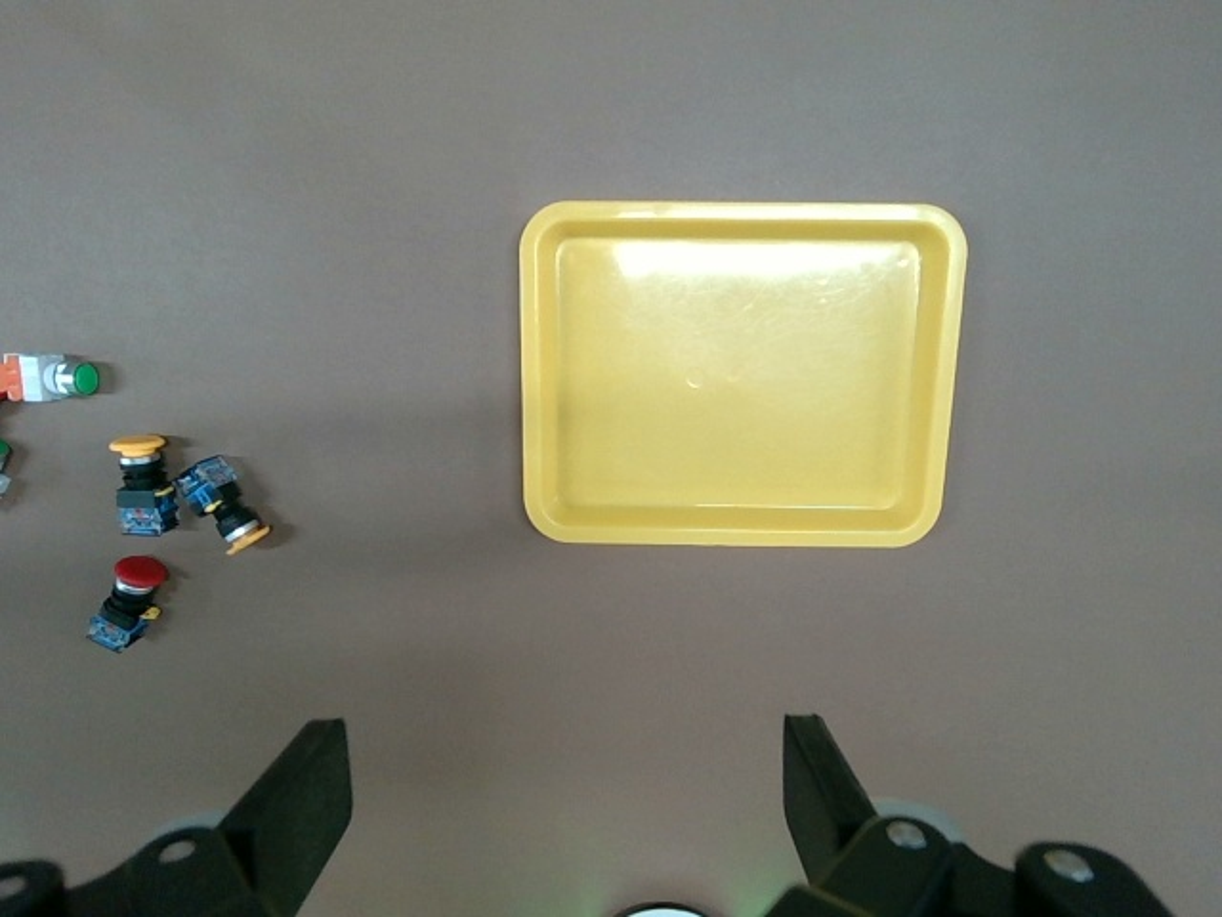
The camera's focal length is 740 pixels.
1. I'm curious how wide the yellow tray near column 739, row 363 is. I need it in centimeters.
33.3 cm.
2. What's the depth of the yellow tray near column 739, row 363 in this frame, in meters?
0.591 m.
